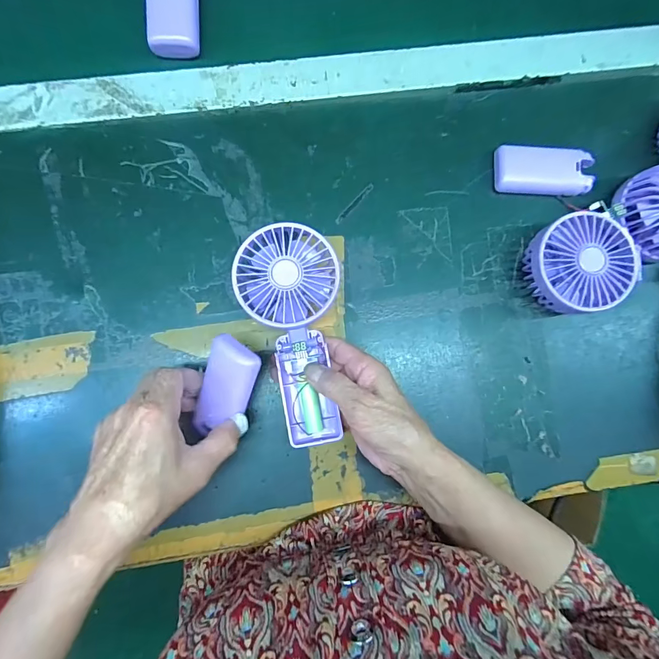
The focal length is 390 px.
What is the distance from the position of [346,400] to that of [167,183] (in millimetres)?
259

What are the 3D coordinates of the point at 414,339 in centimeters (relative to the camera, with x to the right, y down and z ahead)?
(7.9, 1.0, 36.6)

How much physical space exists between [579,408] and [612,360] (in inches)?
2.25

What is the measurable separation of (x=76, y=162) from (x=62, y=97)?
5.9cm

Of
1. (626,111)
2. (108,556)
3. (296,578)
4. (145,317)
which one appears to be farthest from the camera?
(626,111)

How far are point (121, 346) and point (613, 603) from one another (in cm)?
44.8

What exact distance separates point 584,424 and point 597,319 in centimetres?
10.2

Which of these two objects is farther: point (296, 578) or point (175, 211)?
point (175, 211)

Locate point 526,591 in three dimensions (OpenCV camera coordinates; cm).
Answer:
(12.6, 16.9, 25.2)

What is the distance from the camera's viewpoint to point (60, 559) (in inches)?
8.89

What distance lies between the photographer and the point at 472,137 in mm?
384

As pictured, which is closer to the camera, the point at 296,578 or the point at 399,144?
the point at 296,578

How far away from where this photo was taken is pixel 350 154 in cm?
37.7

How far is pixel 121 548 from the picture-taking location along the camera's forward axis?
23.2cm

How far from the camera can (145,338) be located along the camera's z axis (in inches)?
13.87

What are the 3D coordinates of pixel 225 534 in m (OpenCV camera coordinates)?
(-0.092, 0.180, 0.344)

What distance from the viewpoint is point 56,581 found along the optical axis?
0.219m

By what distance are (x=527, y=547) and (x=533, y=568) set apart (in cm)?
1.6

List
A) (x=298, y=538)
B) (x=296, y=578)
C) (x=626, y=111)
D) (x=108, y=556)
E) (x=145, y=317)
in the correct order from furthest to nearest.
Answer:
(x=626, y=111)
(x=145, y=317)
(x=298, y=538)
(x=296, y=578)
(x=108, y=556)

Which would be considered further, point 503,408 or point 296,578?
point 503,408

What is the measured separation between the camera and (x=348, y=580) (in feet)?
0.820

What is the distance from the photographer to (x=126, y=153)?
36.2cm

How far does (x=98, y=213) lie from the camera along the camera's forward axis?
356 mm
